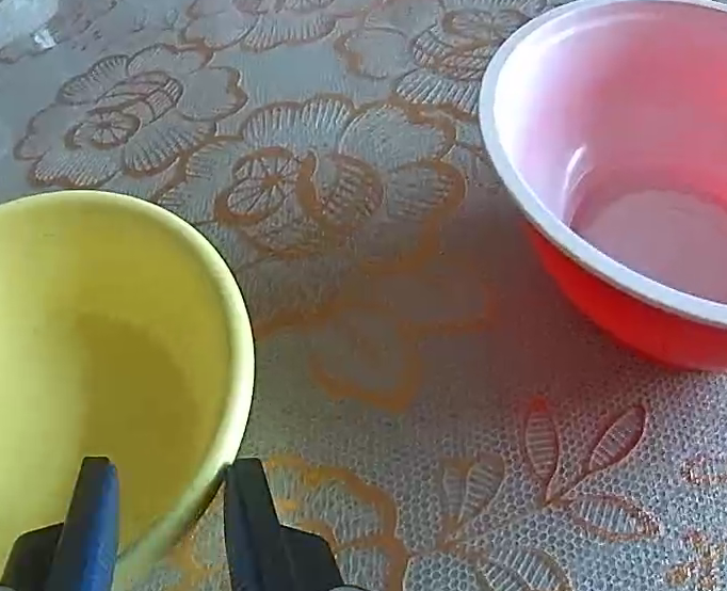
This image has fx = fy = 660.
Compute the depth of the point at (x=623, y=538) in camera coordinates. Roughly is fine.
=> 135 mm.
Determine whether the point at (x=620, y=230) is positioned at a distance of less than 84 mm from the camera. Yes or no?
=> No.
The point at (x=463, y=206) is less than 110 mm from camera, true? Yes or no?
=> No.
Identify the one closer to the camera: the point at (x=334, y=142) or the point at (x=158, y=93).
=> The point at (x=334, y=142).
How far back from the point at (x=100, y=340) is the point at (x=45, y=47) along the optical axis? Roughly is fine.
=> 165 mm.
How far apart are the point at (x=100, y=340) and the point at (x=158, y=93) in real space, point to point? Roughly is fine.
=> 148 mm.
